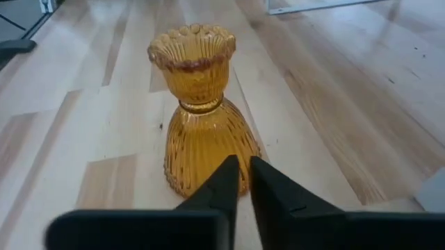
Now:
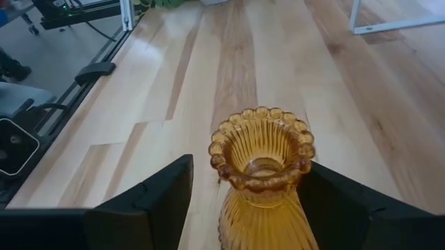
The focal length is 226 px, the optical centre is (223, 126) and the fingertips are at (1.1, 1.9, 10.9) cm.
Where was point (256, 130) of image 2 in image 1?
[190, 43]
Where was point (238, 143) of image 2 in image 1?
[174, 52]
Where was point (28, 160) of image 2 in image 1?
out of view
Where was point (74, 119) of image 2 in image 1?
out of view
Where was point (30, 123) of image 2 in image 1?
out of view
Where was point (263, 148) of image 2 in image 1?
[196, 55]
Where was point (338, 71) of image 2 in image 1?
[259, 39]
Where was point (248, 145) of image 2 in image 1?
[183, 53]
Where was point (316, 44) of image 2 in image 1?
[240, 21]
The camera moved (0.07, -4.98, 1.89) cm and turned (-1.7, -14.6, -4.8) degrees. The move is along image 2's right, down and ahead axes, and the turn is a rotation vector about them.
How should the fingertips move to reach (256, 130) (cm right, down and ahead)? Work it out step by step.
Match in image 1: (190, 43)
Lens distortion: small
Without the rotation = (190, 43) rotated by (1.7, 14.6, 4.8) degrees = (255, 35)
Disparity in y = 35 - 130 = -95 px
Pixels from centre = 35 - 126 = -91 px
Depth = (focal length * move down - pixels from centre * move ahead) / disparity = (226 * (-4.98) - (-91) * 1.89) / (-95) = (-1125.48 - (-171.99)) / (-95) = -953.49 / (-95) = 10.0 cm
Right of the camera = (x - centre x) * depth / focal length = (256 - 223) * 10.0 / 226 = 1.5 cm
Down from the camera = (y - centre y) * depth / focal length = (130 - 126) * 10.0 / 226 = 0.2 cm
From the fingertips = (right, down, depth) - fingertips = (1.5, 0.2, 10.0) - (1.1, 1.9, 10.9) = (0.4, -1.7, -0.9) cm
Between the fingers? no
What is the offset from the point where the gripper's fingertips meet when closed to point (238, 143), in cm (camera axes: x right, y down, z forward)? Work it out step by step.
Match in image 1: (174, 52)
Lens distortion: small
Without the rotation = (174, 52) rotated by (1.7, 14.6, 4.8) degrees = (239, 45)
Disparity in y = 45 - 143 = -98 px
Pixels from centre = 45 - 126 = -81 px
Depth = (focal length * move down - pixels from centre * move ahead) / disparity = (226 * (-4.98) - (-81) * 1.89) / (-98) = (-1125.48 - (-153.09)) / (-98) = -972.39 / (-98) = 9.9 cm
Right of the camera = (x - centre x) * depth / focal length = (238 - 223) * 9.9 / 226 = 0.7 cm
Down from the camera = (y - centre y) * depth / focal length = (143 - 126) * 9.9 / 226 = 0.7 cm
From the fingertips = (right, down, depth) - fingertips = (0.7, 0.7, 9.9) - (1.1, 1.9, 10.9) = (-0.4, -1.2, -1.0) cm
Between the fingers? maybe
